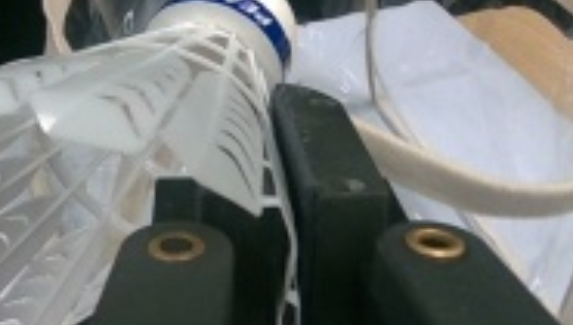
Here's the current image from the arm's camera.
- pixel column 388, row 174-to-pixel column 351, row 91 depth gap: 13.5 in
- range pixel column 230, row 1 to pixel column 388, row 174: 2.1 in
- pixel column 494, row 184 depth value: 5.8 in
